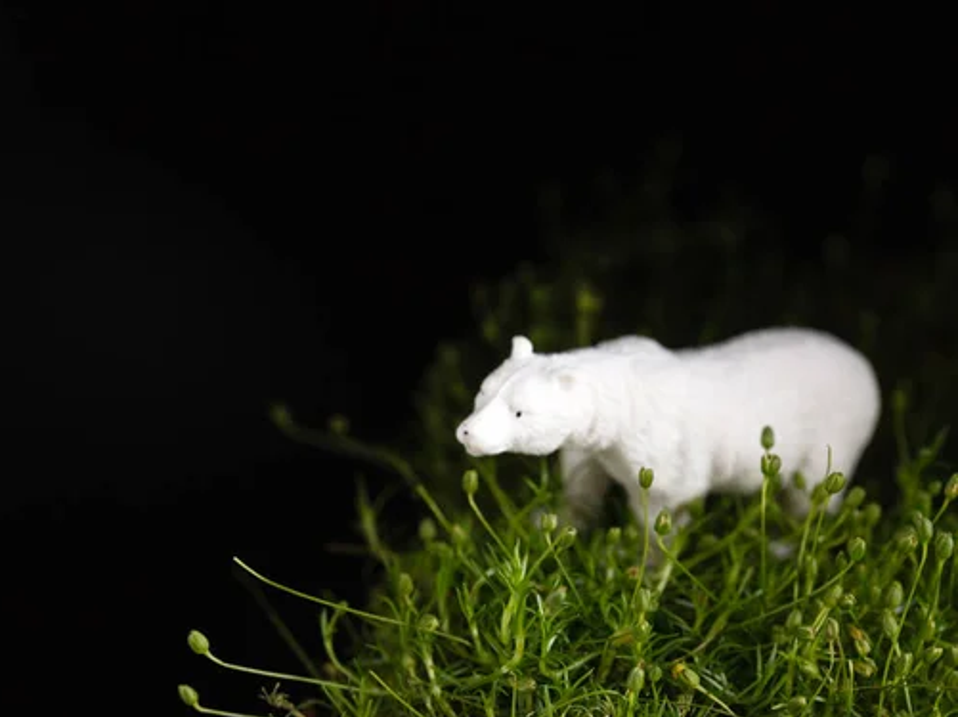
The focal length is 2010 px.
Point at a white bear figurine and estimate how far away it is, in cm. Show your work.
Location: (679, 415)
Endpoints: (461, 423), (878, 408)
Size in pixels = sqrt((878 - 461)^2 + (423 - 408)^2) = 417 px
Physical size ≈ 4.6 cm
Distance = focal length * physical size / size in pixels = 2010 * 4.6 / 417 = 22.2 cm
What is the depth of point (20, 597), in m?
0.271
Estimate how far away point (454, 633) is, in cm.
22.0
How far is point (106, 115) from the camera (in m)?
0.304
